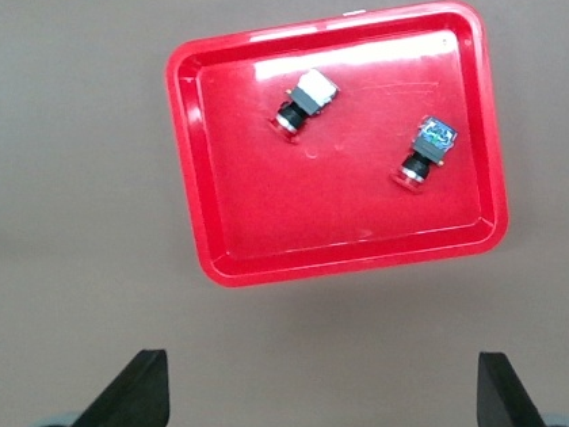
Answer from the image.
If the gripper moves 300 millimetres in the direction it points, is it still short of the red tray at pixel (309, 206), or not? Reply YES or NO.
YES.
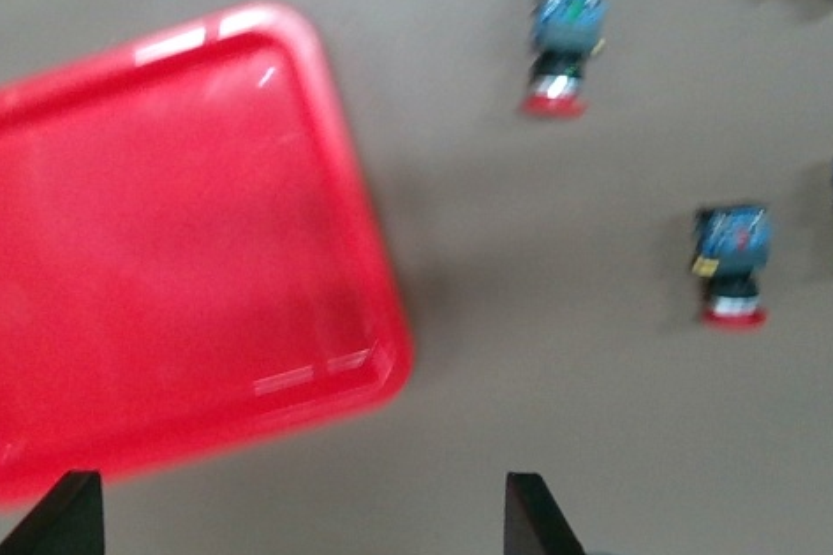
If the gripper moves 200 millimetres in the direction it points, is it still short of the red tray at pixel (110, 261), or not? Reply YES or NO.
YES.
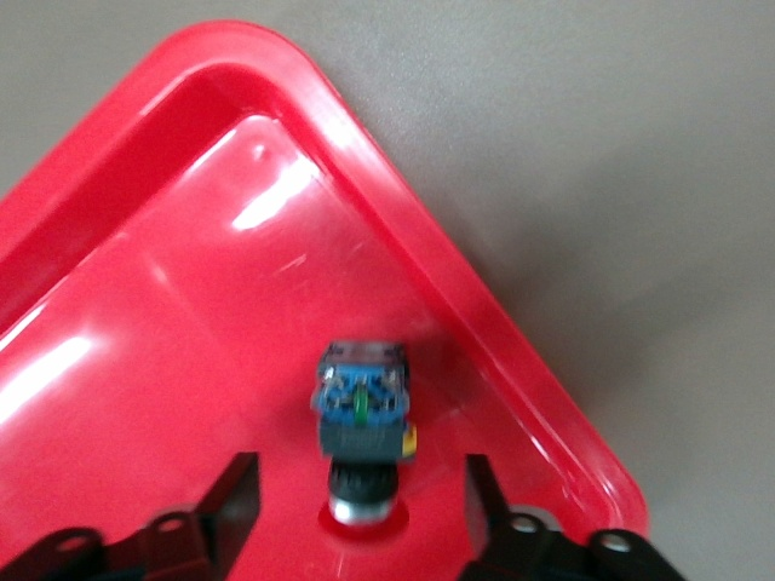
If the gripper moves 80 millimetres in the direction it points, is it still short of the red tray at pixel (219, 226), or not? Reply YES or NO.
NO.
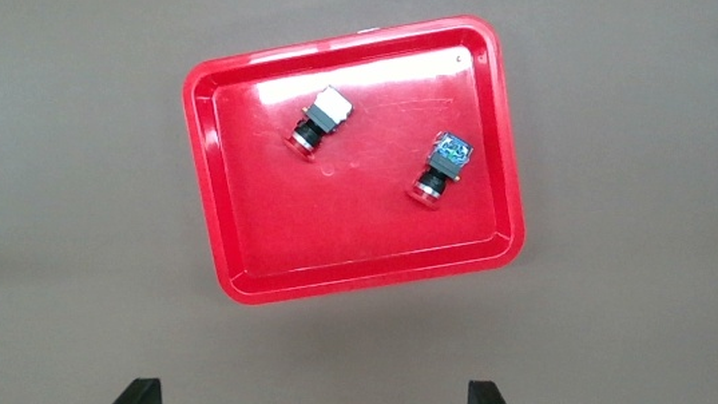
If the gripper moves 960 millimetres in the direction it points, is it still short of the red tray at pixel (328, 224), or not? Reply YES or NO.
NO.
